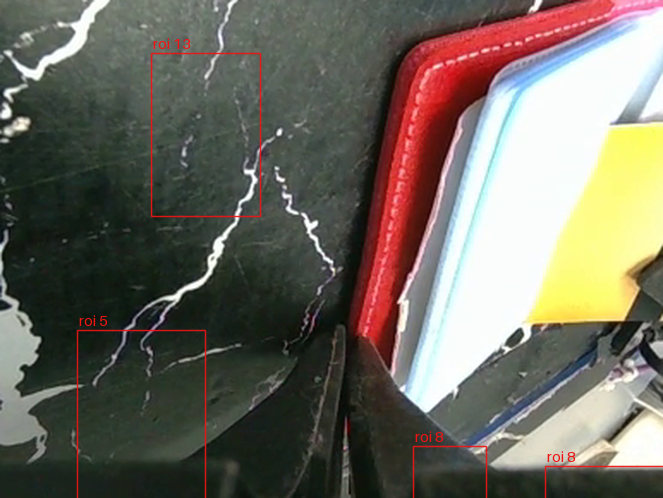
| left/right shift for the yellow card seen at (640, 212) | 8.3 cm to the right |
